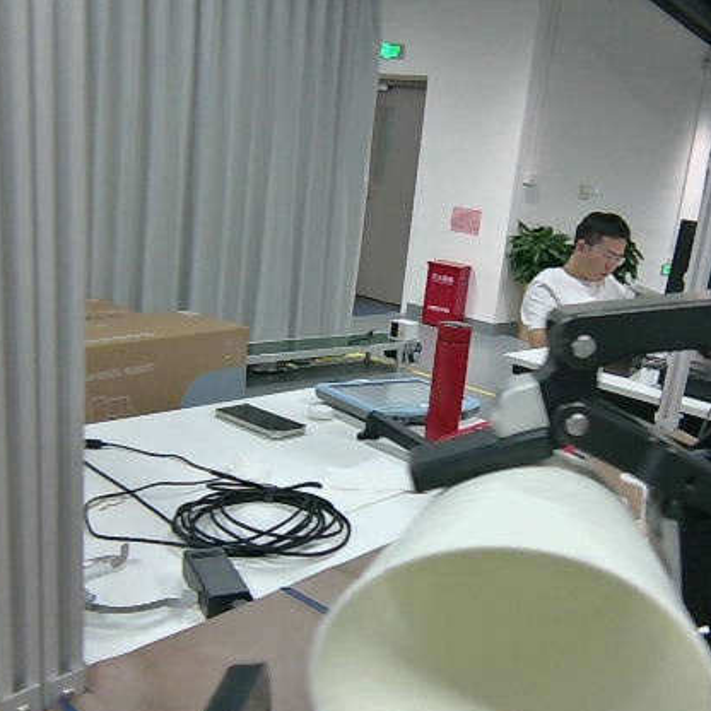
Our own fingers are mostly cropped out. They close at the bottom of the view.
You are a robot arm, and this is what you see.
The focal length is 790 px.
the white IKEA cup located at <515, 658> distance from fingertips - 4.4 cm.
